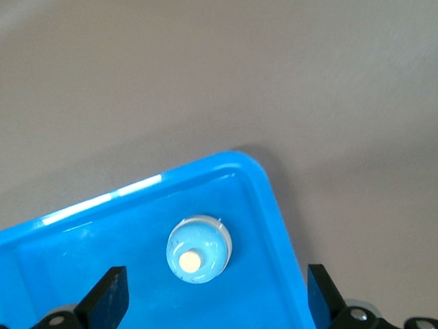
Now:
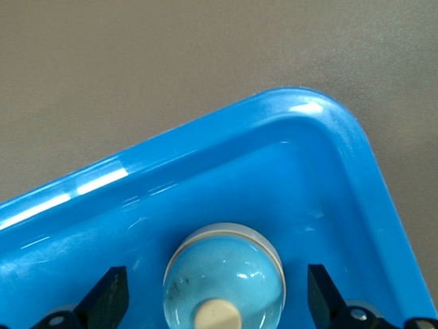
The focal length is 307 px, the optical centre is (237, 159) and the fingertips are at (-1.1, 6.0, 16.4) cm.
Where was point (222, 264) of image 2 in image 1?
[196, 236]
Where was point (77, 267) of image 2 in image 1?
[124, 233]
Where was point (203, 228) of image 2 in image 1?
[191, 217]
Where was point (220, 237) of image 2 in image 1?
[197, 222]
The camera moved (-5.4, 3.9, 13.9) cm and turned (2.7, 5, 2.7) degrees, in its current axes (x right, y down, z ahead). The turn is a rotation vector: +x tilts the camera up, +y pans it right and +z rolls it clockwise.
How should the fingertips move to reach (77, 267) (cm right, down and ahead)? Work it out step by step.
Match in image 1: (124, 233)
Lens distortion: small
With the camera's turn undone = (124, 233) rotated by (-2.7, -5, -2.7) degrees = (95, 258)
Parallax in x = 95 - 77 = 18 px
Pixels from centre = 95 - 237 = -142 px
Depth = (focal length * move right - pixels from centre * move ahead) / parallax = (307 * (-5.4) - (-142) * 13.9) / 18 = (-1657.8 - (-1973.8)) / 18 = 316 / 18 = 17.6 cm
Right of the camera = (x - centre x) * depth / focal length = (77 - 237) * 17.6 / 307 = -9.2 cm
Down from the camera = (y - centre y) * depth / focal length = (267 - 159) * 17.6 / 307 = 6.2 cm
Offset = (right, down, depth) - fingertips = (-9.2, 6.2, 17.6) - (-1.1, 6.0, 16.4) = (-8.1, 0.2, 1.2) cm
Between the fingers? no
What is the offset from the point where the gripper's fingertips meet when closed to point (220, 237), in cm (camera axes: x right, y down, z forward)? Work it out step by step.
Match in image 1: (197, 222)
Lens distortion: small
With the camera's turn undone = (197, 222) rotated by (-2.7, -5, -2.7) degrees = (172, 241)
Parallax in x = 172 - 220 = -48 px
Pixels from centre = 172 - 237 = -65 px
Depth = (focal length * move right - pixels from centre * move ahead) / parallax = (307 * (-5.4) - (-65) * 13.9) / (-48) = (-1657.8 - (-903.5)) / (-48) = -754.3 / (-48) = 15.7 cm
Right of the camera = (x - centre x) * depth / focal length = (220 - 237) * 15.7 / 307 = -0.9 cm
Down from the camera = (y - centre y) * depth / focal length = (237 - 159) * 15.7 / 307 = 4.0 cm
Offset = (right, down, depth) - fingertips = (-0.9, 4.0, 15.7) - (-1.1, 6.0, 16.4) = (0.2, -2.0, -0.7) cm
Between the fingers? no
